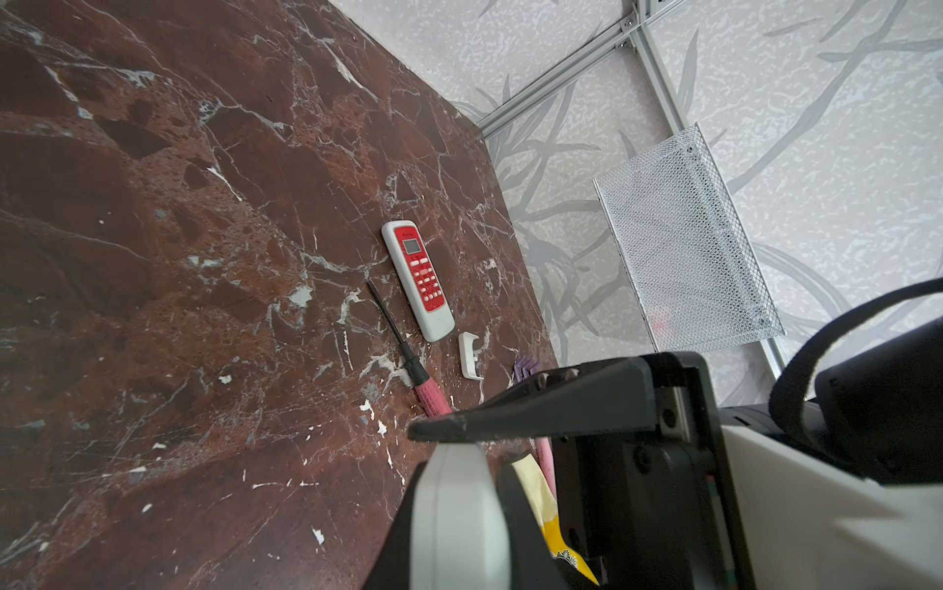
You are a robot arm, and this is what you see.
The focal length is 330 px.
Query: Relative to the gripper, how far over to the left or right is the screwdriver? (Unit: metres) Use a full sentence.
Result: Laterally, the screwdriver lies away from the gripper tips by 0.033 m left.
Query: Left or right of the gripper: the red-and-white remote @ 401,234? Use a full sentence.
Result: To bring the tool in line with the red-and-white remote, nudge it left.
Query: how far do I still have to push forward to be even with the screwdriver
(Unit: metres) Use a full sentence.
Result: The forward distance from the fingertips along the gripper's pointing direction to the screwdriver is 0.188 m.
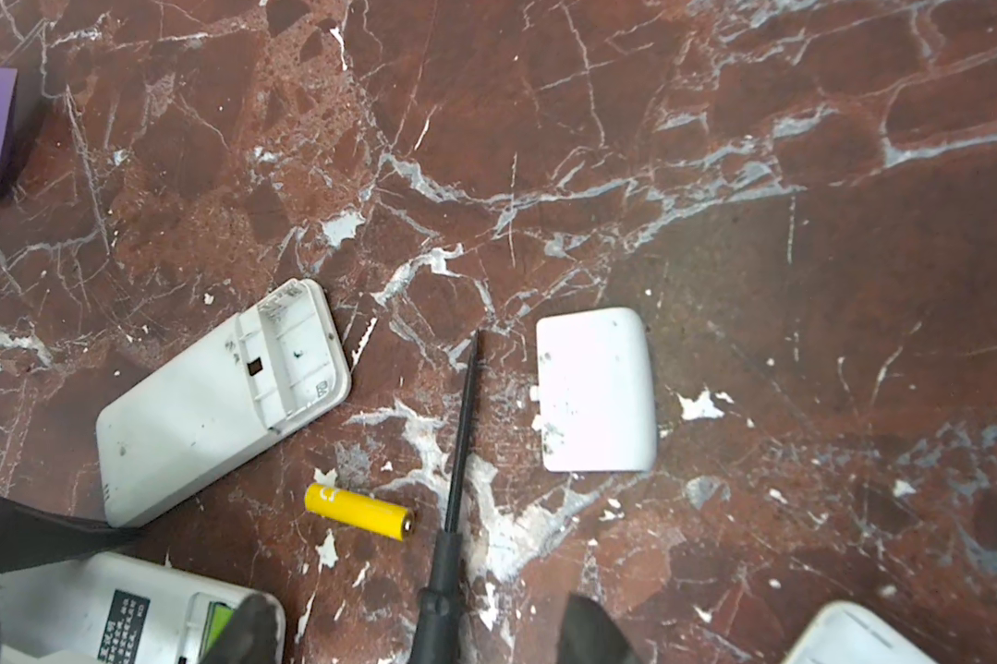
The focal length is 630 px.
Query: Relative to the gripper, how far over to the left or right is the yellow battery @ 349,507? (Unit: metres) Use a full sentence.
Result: Laterally, the yellow battery @ 349,507 lies away from the gripper tips by 0.020 m left.
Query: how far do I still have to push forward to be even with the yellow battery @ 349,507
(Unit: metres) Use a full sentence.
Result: The forward distance from the fingertips along the gripper's pointing direction to the yellow battery @ 349,507 is 0.107 m.
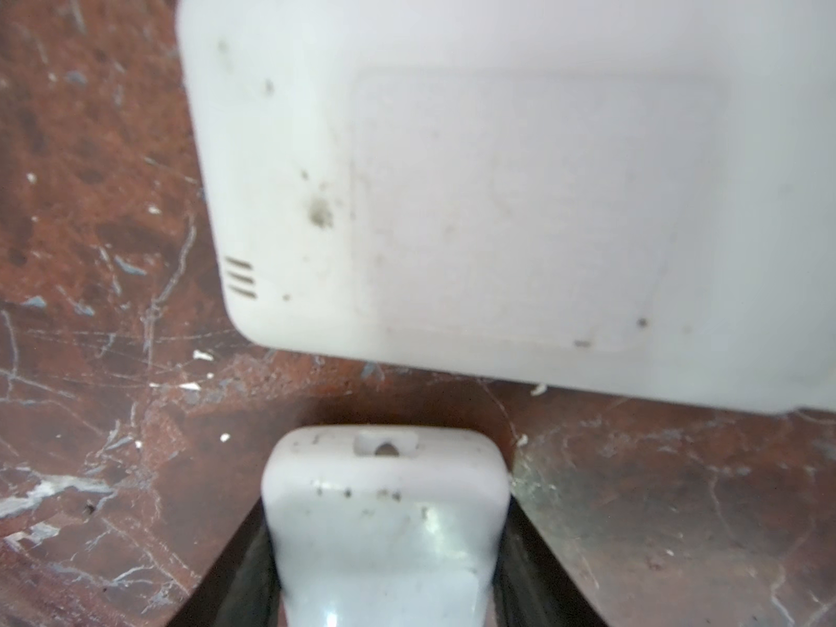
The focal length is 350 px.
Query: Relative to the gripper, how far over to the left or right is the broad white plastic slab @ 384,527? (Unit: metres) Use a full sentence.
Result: Laterally, the broad white plastic slab @ 384,527 lies away from the gripper tips by 0.001 m left.
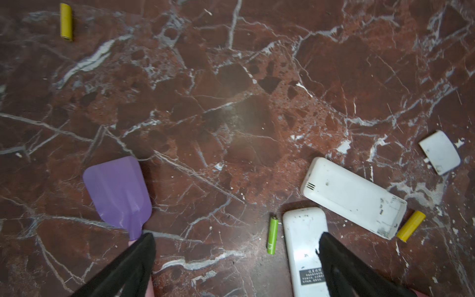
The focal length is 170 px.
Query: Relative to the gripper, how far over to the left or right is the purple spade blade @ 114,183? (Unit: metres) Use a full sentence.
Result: Laterally, the purple spade blade lies away from the gripper tips by 0.151 m left.
